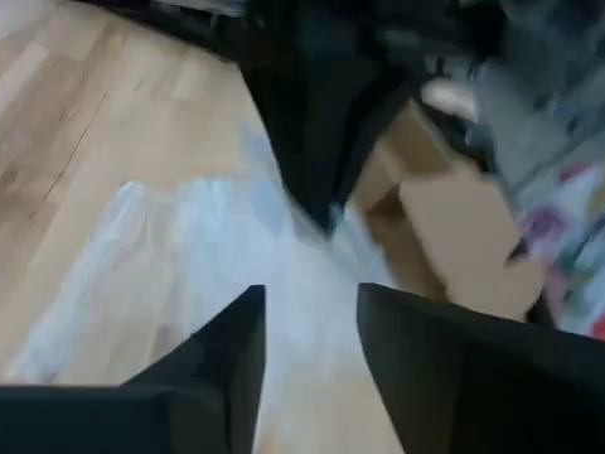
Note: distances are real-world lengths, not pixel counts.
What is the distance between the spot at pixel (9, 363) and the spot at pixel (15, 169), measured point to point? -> About 14.2 centimeters apart.
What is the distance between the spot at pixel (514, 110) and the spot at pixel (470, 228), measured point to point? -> About 267.5 centimeters apart.
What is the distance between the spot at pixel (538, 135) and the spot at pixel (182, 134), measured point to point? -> About 282.1 centimeters apart.
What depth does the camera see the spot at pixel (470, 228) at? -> Around 41.7 centimeters.
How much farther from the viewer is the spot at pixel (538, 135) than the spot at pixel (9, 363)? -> 243.5 centimeters behind.
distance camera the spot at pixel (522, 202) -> Depth: 150.1 centimeters.
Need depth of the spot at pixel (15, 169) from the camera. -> Maybe 28.1 centimeters.
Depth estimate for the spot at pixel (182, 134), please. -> Around 37.1 centimeters.
